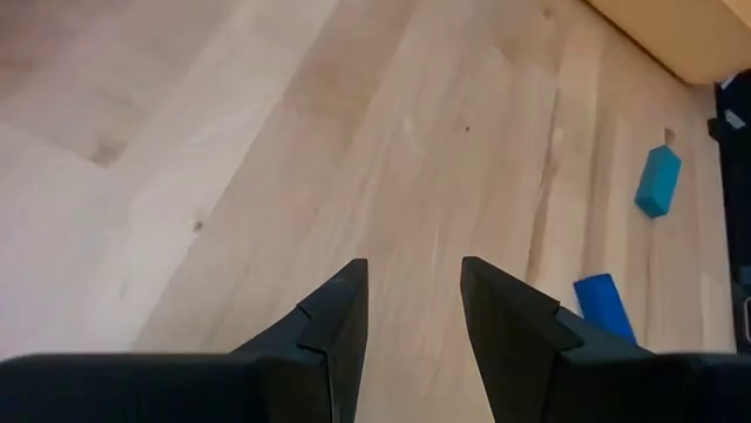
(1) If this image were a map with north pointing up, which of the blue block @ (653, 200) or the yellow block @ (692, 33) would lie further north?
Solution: The yellow block
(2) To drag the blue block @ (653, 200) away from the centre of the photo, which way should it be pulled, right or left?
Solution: Right
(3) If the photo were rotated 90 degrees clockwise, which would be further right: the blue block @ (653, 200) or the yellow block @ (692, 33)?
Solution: The yellow block
